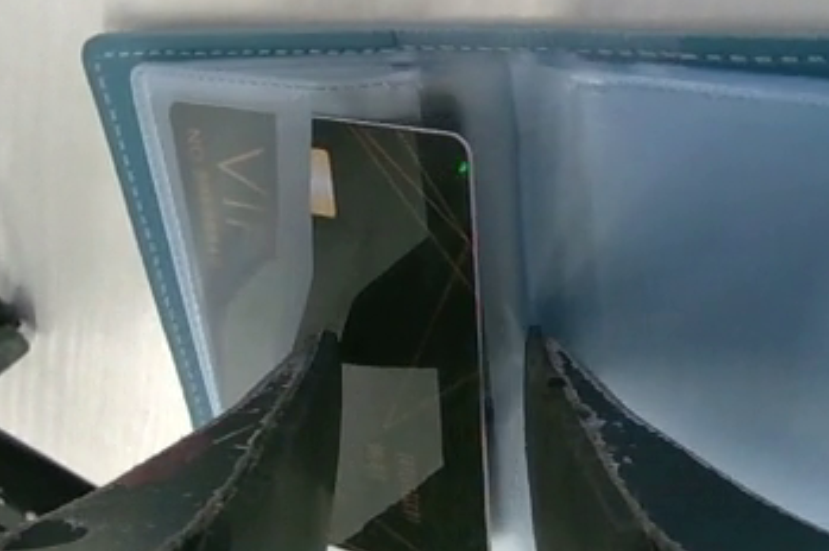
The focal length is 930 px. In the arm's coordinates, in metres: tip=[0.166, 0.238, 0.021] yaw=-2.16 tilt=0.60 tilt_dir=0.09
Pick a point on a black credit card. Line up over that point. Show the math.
Black credit card: at (395, 248)
Going straight down, the gripper lands at: (433, 351)
Gap right in the picture ≈ -0.006 m
Gap up in the picture ≈ 0.018 m
Picture right, in the arm's axes = (cos(yaw), sin(yaw)) = (cos(-2.16), sin(-2.16)) = (-0.556, -0.831)
Picture up, in the arm's axes = (-sin(yaw), cos(yaw)) = (0.831, -0.556)
Move = gap right × picture right + gap up × picture up = -0.006 × (-0.556, -0.831) + 0.018 × (0.831, -0.556) = (0.018, -0.005) m
New position = tip + move = (0.166, 0.238) + (0.018, -0.005) = (0.184, 0.233) m
Distance to move = √(0.018² + (-0.005)²) = 0.019 m
Already lined up (within 0.02 m)? 0.019 < 0.02, so yes
